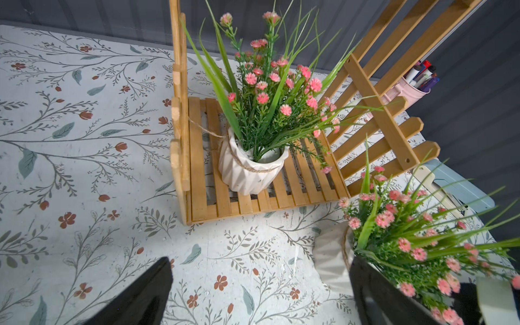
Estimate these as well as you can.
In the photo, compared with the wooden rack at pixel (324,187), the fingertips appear lower.
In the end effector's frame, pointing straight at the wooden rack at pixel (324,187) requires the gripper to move down.
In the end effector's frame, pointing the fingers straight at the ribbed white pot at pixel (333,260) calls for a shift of 99 millimeters right and 133 millimeters down.
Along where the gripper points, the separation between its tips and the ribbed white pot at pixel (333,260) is 101 millimeters.
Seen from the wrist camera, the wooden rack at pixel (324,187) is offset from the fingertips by 118 millimeters right.
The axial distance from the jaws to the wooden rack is 214 millimeters.
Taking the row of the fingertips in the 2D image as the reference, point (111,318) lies below it.
